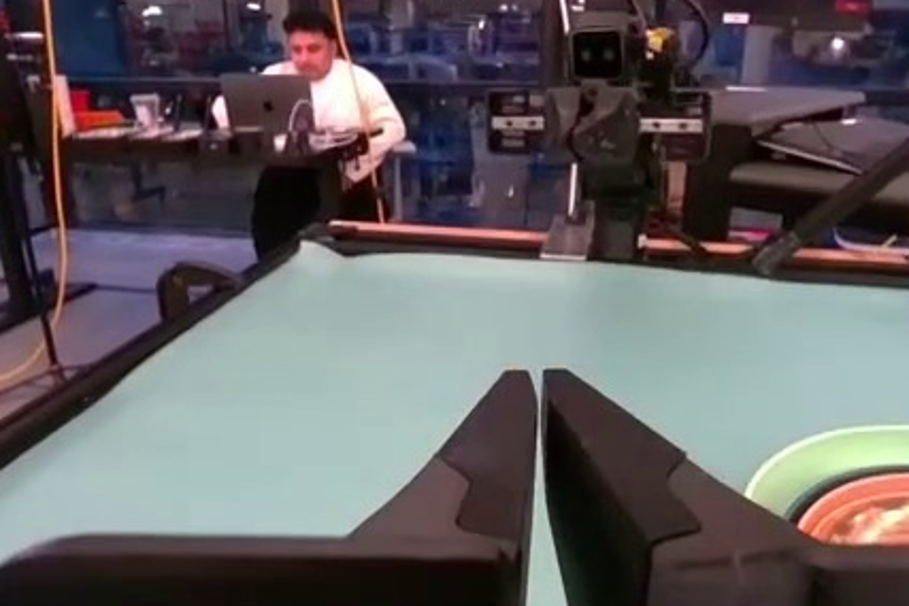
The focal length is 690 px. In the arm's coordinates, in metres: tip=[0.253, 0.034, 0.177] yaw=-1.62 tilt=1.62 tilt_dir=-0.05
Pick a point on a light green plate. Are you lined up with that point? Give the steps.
Light green plate: pixel (856, 449)
Spot straight below the gripper: below the picture
Error right in the picture ≈ 0.199 m
Error up in the picture ≈ 0.223 m
Picture right, in the arm's axes = (cos(yaw), sin(yaw)) = (cos(-1.62), sin(-1.62)) = (-0.049, -0.999)
Picture up, in the arm's axes = (-sin(yaw), cos(yaw)) = (0.999, -0.049)
Move = error right × picture right + error up × picture up = 0.199 × (-0.049, -0.999) + 0.223 × (0.999, -0.049) = (0.213, -0.210) m
New position = tip + move = (0.253, 0.034) + (0.213, -0.210) = (0.466, -0.176) m
Distance to move = √(0.213² + (-0.210)²) = 0.299 m
Lined up (within 0.02 m)? 0.299 ≥ 0.02, so no
